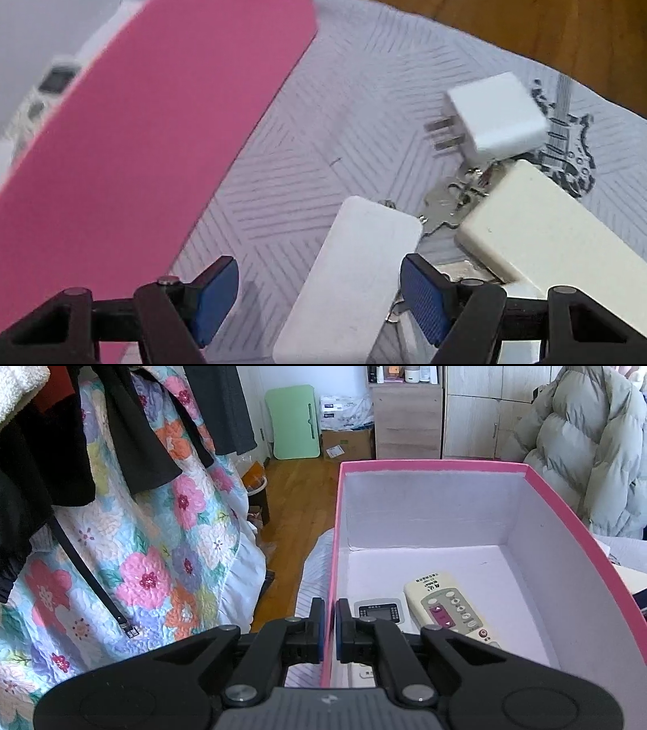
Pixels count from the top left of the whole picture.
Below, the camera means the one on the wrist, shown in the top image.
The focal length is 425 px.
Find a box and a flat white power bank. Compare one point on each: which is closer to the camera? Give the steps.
Box: at (165, 94), depth ≈ 16.2 cm
Flat white power bank: at (352, 293), depth ≈ 18.5 cm
Comparison: 16.2 < 18.5
Closer to the camera: box
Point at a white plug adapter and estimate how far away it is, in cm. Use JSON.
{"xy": [494, 117], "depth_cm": 18.9}
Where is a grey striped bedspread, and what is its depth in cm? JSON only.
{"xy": [369, 94], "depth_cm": 23.6}
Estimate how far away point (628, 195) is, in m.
0.181
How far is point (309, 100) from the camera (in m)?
0.241
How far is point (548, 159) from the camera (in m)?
0.201
